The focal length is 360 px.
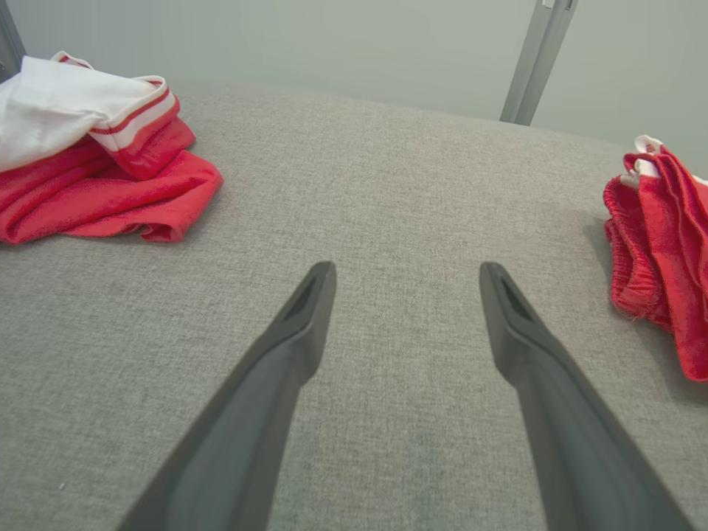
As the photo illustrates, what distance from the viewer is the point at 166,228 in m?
0.216

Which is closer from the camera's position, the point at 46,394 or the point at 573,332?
the point at 46,394

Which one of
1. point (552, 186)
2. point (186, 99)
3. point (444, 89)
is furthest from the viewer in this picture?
point (444, 89)

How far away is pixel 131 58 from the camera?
740 mm

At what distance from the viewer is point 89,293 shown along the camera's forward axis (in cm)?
19.2

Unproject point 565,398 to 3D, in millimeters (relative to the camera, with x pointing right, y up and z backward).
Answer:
(38, -24, -62)

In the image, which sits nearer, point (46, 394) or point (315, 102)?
point (46, 394)

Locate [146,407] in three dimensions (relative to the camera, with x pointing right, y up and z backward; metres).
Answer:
(-0.085, -0.059, -0.158)

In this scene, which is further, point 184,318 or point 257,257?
point 257,257

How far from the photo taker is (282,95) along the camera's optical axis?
0.399m

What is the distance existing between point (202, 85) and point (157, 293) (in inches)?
12.35

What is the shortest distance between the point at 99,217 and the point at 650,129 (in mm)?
917

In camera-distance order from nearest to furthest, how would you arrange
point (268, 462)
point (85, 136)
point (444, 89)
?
point (268, 462), point (85, 136), point (444, 89)

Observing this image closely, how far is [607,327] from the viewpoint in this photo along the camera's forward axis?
0.186 meters

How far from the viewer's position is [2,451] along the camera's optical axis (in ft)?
0.479

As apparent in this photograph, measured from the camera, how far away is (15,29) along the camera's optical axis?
73.3 centimetres

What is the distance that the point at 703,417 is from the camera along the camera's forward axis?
15.5 cm

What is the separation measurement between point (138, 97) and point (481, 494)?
0.951 ft

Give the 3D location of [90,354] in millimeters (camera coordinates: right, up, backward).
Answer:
(-117, -40, -171)

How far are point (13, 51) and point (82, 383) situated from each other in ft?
3.161

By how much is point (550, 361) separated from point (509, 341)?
10 millimetres

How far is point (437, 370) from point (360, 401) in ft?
0.129

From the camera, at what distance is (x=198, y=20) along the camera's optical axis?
67.1 cm
